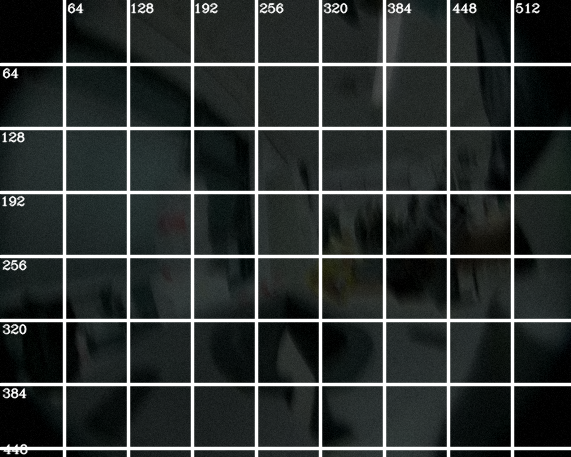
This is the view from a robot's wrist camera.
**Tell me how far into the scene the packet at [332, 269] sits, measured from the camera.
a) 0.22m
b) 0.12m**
a

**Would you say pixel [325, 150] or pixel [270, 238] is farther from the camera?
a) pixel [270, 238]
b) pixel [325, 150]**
b

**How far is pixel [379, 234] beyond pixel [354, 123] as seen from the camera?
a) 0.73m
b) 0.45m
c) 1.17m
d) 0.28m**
c

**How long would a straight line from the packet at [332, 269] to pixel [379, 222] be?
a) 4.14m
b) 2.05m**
a

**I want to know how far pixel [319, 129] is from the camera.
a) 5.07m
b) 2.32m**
b

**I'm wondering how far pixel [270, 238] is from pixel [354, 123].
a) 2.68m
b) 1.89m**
a

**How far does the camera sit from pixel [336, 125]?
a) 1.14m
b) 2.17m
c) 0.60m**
b

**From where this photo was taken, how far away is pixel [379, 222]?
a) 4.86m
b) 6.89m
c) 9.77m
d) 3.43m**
d

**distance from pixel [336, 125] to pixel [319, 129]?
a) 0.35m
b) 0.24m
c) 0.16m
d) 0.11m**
a

